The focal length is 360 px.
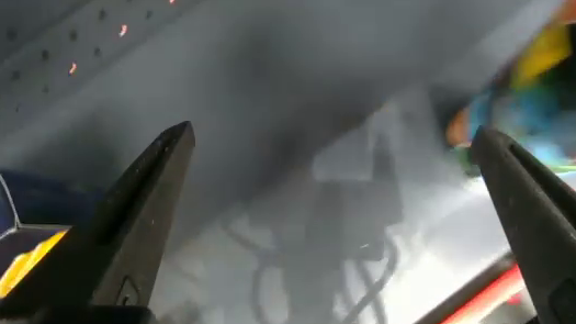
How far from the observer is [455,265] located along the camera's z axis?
0.218 meters

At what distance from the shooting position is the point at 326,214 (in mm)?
236

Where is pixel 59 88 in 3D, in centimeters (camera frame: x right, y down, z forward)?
(-17.5, -5.7, 28.1)

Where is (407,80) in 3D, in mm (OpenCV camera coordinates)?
(84, -57, 246)

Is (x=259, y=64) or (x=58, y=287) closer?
(x=58, y=287)

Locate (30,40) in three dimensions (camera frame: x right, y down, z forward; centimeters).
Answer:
(-16.9, -8.0, 24.0)

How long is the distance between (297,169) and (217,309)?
0.104m

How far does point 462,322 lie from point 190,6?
0.292 meters

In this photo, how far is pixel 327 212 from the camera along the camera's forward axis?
236 millimetres

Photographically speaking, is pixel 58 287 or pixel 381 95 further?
pixel 381 95

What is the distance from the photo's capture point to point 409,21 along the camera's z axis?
10.01 inches

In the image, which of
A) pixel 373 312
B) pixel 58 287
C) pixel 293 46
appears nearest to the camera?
pixel 58 287

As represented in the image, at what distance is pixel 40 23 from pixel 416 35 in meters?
0.252

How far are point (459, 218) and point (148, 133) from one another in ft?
0.732

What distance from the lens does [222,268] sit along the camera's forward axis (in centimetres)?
24.0

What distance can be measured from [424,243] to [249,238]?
0.369ft

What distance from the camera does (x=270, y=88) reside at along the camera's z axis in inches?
10.26

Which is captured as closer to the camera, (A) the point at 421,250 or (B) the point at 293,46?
(A) the point at 421,250

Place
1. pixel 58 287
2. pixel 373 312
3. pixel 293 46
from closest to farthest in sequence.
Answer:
pixel 58 287 → pixel 373 312 → pixel 293 46

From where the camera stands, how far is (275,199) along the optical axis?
24.3cm

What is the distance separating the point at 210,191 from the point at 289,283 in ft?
0.269

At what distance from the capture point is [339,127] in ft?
0.809

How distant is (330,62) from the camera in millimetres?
257
